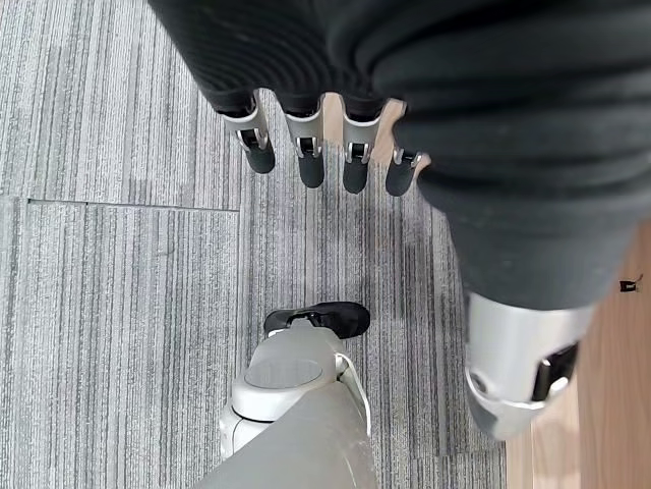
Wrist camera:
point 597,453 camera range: 495 mm
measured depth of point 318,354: 248 mm
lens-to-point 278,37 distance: 61 mm
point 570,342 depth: 62 mm
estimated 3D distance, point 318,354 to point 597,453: 549 mm
